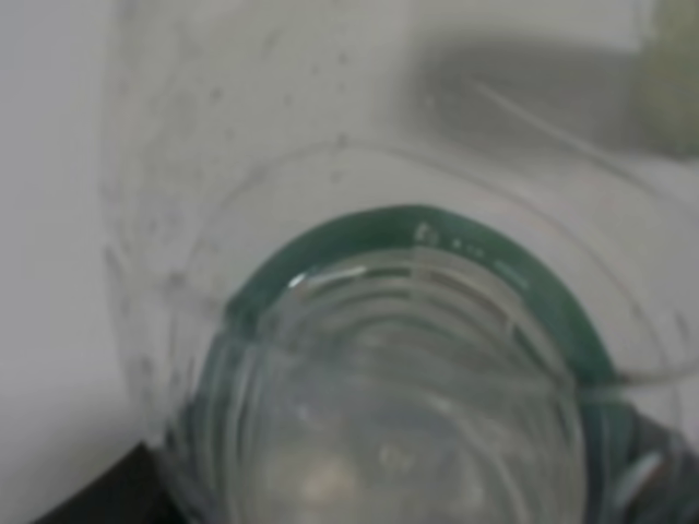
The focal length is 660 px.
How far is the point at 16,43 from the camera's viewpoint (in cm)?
21.1

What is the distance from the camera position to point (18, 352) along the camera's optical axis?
154mm

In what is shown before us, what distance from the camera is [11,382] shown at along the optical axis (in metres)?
0.148

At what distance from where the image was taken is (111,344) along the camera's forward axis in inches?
6.22

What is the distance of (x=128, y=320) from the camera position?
0.499 feet

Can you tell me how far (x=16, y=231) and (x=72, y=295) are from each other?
1.10 inches

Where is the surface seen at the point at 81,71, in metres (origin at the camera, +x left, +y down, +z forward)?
(0.088, -0.062, 0.214)

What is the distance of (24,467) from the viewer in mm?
136

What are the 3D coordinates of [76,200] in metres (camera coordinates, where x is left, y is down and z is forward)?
(0.079, -0.018, 0.188)

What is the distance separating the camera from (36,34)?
0.214 metres

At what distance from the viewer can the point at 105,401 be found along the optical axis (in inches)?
5.87

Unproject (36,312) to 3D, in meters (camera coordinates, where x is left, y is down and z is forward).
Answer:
(0.077, 0.011, 0.161)

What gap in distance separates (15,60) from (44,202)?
0.055 metres

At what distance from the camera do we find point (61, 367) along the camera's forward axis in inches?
6.04
